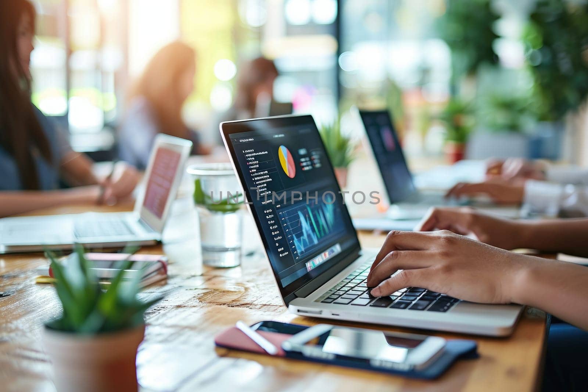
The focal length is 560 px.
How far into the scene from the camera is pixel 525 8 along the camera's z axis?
5594mm

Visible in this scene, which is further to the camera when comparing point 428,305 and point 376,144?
point 376,144

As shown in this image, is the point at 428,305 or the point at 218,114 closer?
the point at 428,305

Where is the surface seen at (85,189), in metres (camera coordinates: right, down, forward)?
(-0.75, -0.02, 2.00)

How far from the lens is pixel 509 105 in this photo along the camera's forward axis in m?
5.14

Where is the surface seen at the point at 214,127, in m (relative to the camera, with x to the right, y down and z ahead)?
(-0.69, -0.60, 4.85)

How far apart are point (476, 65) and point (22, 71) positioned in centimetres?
446

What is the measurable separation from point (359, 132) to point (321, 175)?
830mm

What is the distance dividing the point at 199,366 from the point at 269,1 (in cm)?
604

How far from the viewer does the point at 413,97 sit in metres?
5.96

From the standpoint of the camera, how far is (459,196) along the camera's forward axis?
190cm

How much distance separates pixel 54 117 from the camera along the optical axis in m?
3.67

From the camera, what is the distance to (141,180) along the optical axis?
7.87ft

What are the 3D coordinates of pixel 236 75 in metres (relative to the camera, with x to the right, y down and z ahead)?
(-0.61, -1.27, 5.88)

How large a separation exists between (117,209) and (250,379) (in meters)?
1.30

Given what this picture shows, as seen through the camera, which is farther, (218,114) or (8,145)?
(218,114)

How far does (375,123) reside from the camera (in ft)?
6.23

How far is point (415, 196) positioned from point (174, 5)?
4.01m

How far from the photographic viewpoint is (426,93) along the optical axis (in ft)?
19.6

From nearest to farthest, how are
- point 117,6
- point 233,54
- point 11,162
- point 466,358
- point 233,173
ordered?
point 466,358 < point 233,173 < point 11,162 < point 117,6 < point 233,54

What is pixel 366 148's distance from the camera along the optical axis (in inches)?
69.6

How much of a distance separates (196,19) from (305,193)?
489cm

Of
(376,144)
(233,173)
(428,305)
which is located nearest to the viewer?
(428,305)
